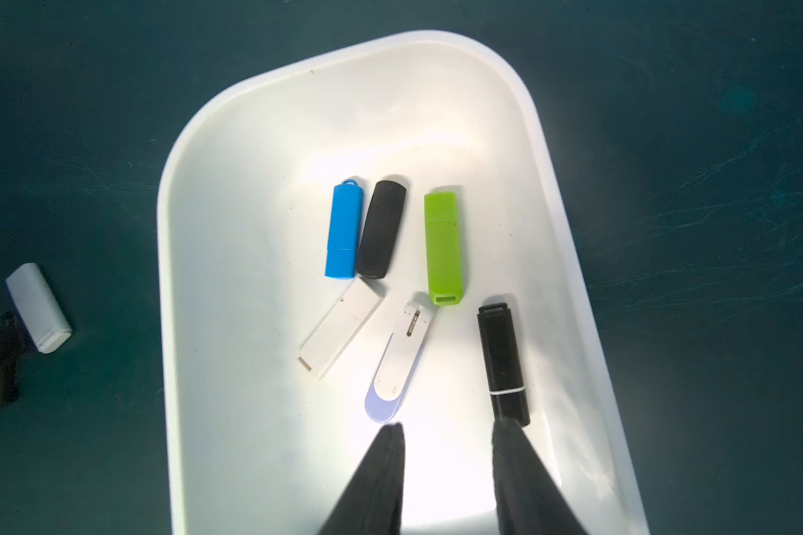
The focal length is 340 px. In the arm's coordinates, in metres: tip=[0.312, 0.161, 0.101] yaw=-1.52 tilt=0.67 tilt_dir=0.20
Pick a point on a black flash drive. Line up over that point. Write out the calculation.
Black flash drive: pixel (386, 205)
Going straight down, the gripper lands at: (462, 394)
Offset right in the picture ≈ -0.043 m
Offset up in the picture ≈ 0.099 m
Picture right, in the arm's axes = (cos(yaw), sin(yaw)) = (cos(-1.52), sin(-1.52)) = (0.051, -0.999)
Picture up, in the arm's axes = (-sin(yaw), cos(yaw)) = (0.999, 0.051)
Move = offset right · picture right + offset up · picture up = -0.043 · (0.051, -0.999) + 0.099 · (0.999, 0.051) = (0.097, 0.048) m
Target = tip + move = (0.312, 0.161) + (0.097, 0.048) = (0.409, 0.209) m
Distance to move = √(0.097² + 0.048²) = 0.108 m
Lined up before the move (within 0.02 m)? 0.108 ≥ 0.02, so no
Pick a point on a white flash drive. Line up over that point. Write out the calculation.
White flash drive: pixel (399, 360)
Going straight down, the gripper lands at: (462, 394)
Offset right in the picture ≈ -0.035 m
Offset up in the picture ≈ 0.017 m
Picture right, in the arm's axes = (cos(yaw), sin(yaw)) = (cos(-1.52), sin(-1.52)) = (0.051, -0.999)
Picture up, in the arm's axes = (-sin(yaw), cos(yaw)) = (0.999, 0.051)
Move = offset right · picture right + offset up · picture up = -0.035 · (0.051, -0.999) + 0.017 · (0.999, 0.051) = (0.015, 0.036) m
Target = tip + move = (0.312, 0.161) + (0.015, 0.036) = (0.327, 0.197) m
Distance to move = √(0.015² + 0.036²) = 0.039 m
Lined up before the move (within 0.02 m)? 0.039 ≥ 0.02, so no
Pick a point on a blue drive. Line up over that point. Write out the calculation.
Blue drive: pixel (349, 195)
Going straight down, the gripper lands at: (462, 394)
Offset right in the picture ≈ -0.066 m
Offset up in the picture ≈ 0.106 m
Picture right, in the arm's axes = (cos(yaw), sin(yaw)) = (cos(-1.52), sin(-1.52)) = (0.051, -0.999)
Picture up, in the arm's axes = (-sin(yaw), cos(yaw)) = (0.999, 0.051)
Move = offset right · picture right + offset up · picture up = -0.066 · (0.051, -0.999) + 0.106 · (0.999, 0.051) = (0.103, 0.071) m
Target = tip + move = (0.312, 0.161) + (0.103, 0.071) = (0.415, 0.232) m
Distance to move = √(0.103² + 0.071²) = 0.125 m
Lined up before the move (within 0.02 m)? 0.125 ≥ 0.02, so no
